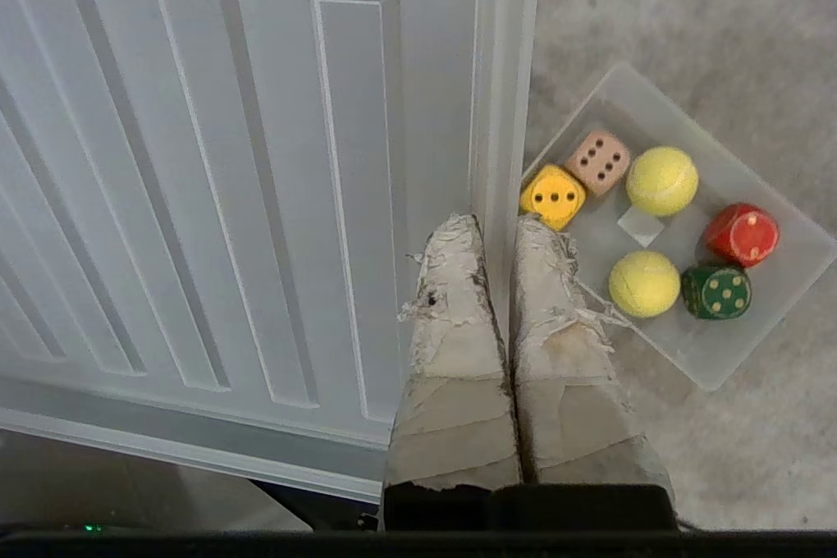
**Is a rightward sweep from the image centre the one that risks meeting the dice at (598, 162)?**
Yes

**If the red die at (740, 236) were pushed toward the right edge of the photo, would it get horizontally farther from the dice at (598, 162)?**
Yes

